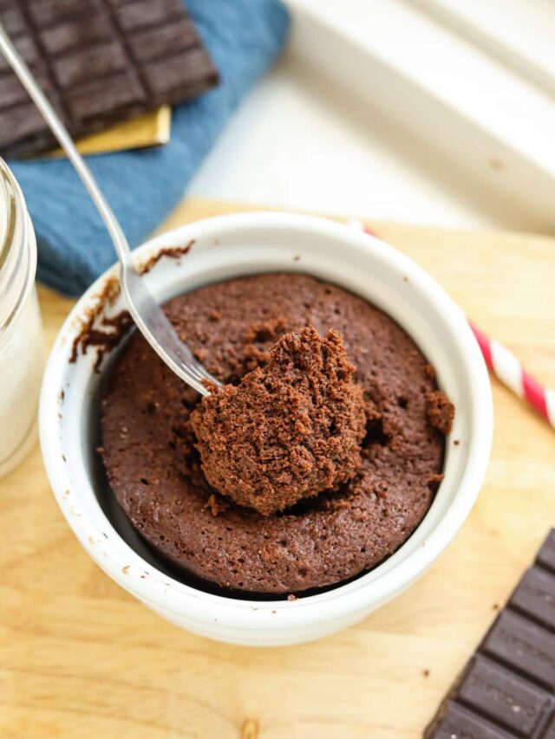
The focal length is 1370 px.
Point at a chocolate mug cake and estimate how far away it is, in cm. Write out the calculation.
Pixel: (301, 513)
Endpoints: (103, 458), (452, 419)
Apparent size = sqrt((452 - 103)^2 + (458 - 419)^2) = 351 px
True size ≈ 7.3 cm
Distance = focal length * true size / apparent size = 1370 * 7.3 / 351 = 28.5 cm
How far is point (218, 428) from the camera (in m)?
0.27
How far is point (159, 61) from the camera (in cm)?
36.1
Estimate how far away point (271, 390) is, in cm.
27.2
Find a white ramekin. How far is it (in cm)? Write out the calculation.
Pixel: (251, 257)
Endpoints: (99, 566), (432, 281)
Apparent size = sqrt((432 - 99)^2 + (566 - 281)^2) = 438 px
True size ≈ 9.2 cm
Distance = focal length * true size / apparent size = 1370 * 9.2 / 438 = 28.8 cm
